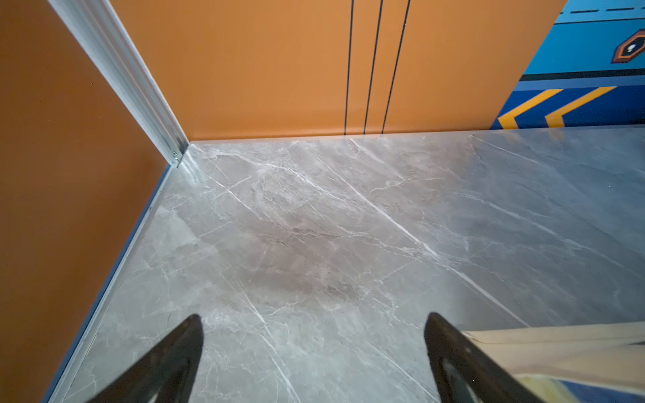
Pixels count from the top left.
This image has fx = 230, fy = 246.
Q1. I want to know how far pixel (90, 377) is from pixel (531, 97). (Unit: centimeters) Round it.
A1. 69

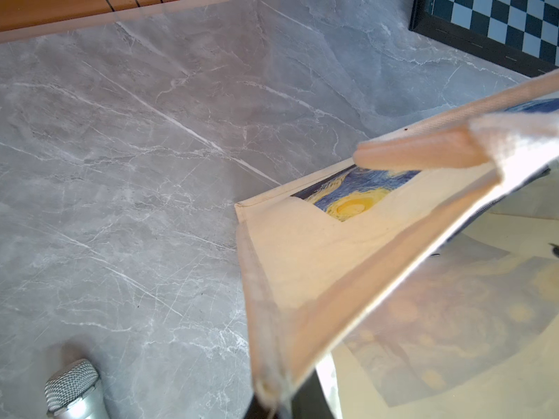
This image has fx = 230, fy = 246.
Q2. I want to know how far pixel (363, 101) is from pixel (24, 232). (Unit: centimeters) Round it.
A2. 52

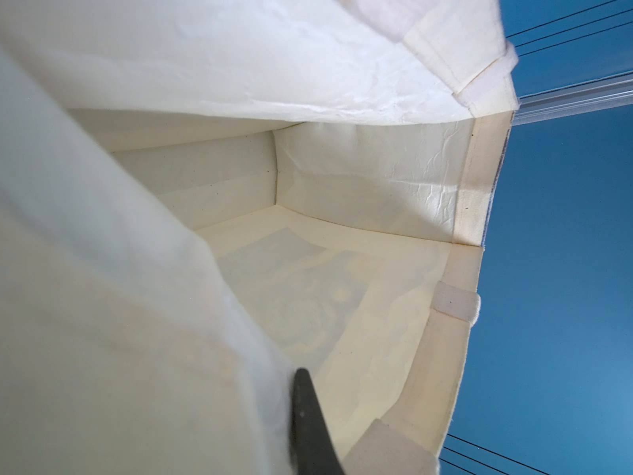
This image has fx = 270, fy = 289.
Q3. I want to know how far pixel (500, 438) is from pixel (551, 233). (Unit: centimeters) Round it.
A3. 47

